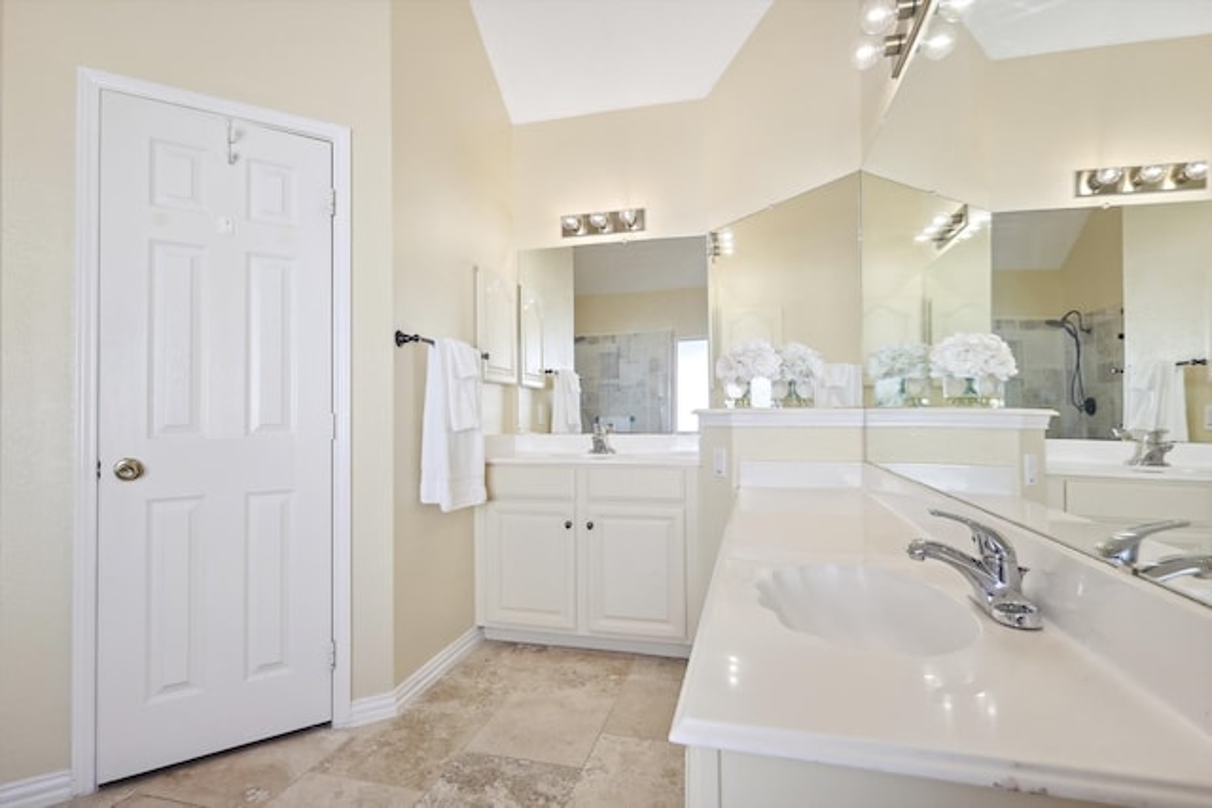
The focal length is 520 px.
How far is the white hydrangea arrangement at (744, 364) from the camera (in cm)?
225.2
